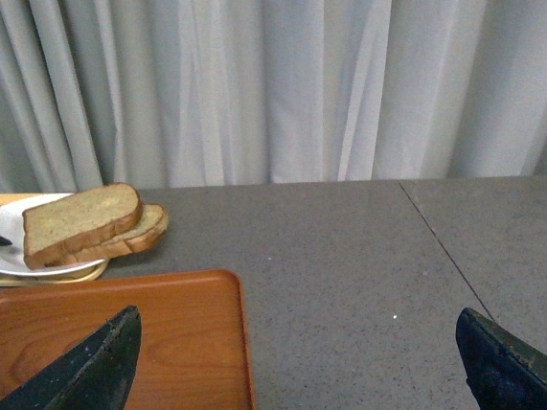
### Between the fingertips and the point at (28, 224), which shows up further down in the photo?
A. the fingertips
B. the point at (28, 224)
A

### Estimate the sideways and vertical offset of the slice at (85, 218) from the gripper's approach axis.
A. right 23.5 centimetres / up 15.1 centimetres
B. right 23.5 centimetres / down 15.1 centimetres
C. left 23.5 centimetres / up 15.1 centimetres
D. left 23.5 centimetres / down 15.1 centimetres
D

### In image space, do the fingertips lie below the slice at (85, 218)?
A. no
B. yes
B

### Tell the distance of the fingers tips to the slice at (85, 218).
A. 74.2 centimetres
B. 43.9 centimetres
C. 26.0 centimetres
B

